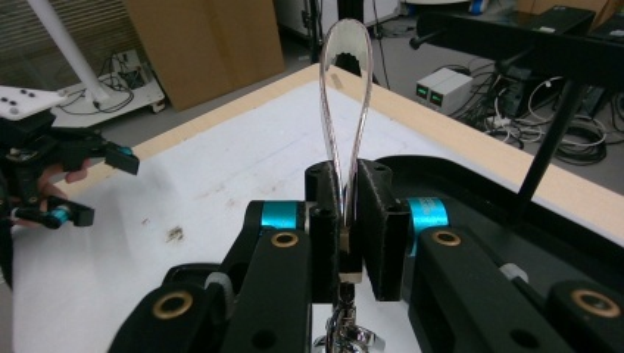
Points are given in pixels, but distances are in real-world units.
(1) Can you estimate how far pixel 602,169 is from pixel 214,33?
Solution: roughly 1.811 m
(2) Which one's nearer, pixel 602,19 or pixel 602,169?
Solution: pixel 602,169
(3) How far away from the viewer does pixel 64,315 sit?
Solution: roughly 0.315 m
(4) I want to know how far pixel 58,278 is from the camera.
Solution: roughly 0.348 m
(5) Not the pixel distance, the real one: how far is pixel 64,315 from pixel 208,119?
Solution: roughly 0.363 m
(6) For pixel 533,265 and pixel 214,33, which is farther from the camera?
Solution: pixel 214,33
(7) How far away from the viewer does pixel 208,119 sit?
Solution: roughly 0.580 m
